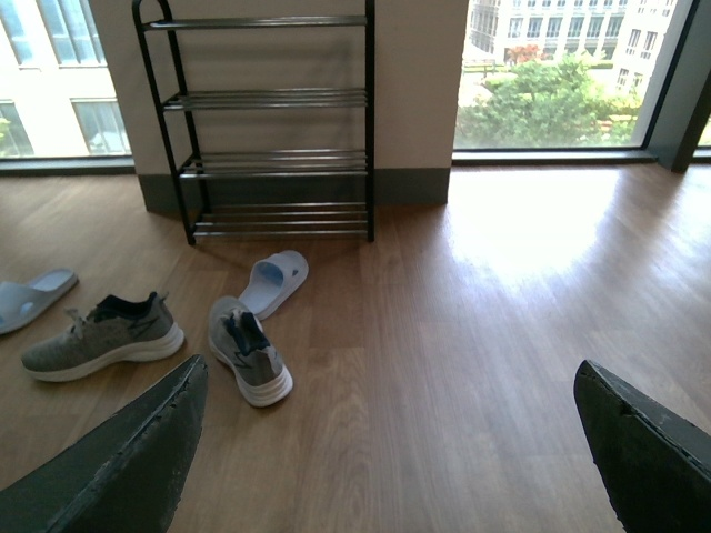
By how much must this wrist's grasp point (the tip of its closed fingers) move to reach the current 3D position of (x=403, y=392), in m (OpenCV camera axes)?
(0.074, 0.183, 0.654)

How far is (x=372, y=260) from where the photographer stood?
1.111m

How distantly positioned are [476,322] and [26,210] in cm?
139.6

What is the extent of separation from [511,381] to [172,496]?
2.527 feet

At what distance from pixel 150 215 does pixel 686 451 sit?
144.1cm

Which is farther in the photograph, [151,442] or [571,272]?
[571,272]

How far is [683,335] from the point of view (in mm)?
865

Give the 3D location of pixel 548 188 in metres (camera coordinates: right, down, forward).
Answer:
(0.658, -0.287, 1.508)

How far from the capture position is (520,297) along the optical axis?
38.51 inches

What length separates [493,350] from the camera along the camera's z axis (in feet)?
2.745

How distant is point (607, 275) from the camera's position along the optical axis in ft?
3.427

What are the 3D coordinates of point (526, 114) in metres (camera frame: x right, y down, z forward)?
(0.673, -0.622, 1.740)

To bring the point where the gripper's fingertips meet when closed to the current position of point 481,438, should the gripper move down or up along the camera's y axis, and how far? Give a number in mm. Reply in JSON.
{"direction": "down", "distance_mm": 234}

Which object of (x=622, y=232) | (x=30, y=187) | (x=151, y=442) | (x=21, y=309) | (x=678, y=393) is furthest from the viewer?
(x=30, y=187)

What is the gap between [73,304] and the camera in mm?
952

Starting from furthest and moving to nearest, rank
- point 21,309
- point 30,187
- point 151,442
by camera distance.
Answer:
point 30,187 → point 21,309 → point 151,442

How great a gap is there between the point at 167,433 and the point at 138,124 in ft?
4.617

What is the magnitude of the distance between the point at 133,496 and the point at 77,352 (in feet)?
2.757

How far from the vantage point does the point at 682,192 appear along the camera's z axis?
1.465 meters

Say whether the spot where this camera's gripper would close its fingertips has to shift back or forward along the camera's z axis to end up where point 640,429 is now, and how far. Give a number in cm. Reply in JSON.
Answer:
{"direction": "back", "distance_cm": 2.3}

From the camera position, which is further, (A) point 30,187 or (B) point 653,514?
(A) point 30,187

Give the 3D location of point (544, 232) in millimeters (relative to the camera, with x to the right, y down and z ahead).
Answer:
(528, -110, 1231)

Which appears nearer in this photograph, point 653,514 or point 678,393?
point 653,514

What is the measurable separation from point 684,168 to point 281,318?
5.423 ft

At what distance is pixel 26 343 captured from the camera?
33.80 inches

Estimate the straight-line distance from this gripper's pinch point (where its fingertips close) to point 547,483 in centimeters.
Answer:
64.2

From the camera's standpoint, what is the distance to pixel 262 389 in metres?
0.714
